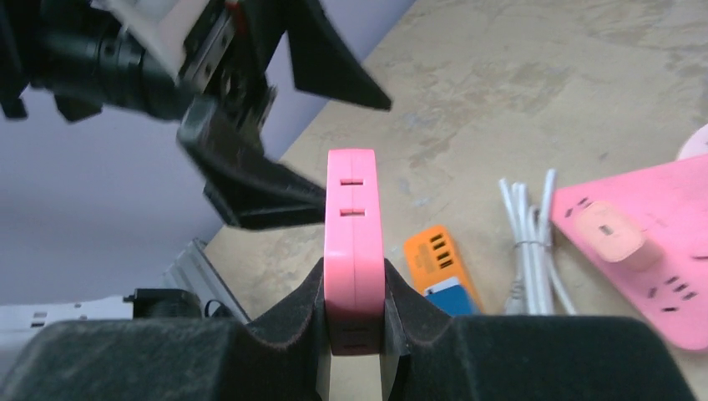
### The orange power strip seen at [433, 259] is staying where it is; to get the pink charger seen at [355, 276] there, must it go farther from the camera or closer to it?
farther

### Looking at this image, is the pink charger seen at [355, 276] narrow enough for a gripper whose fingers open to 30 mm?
yes

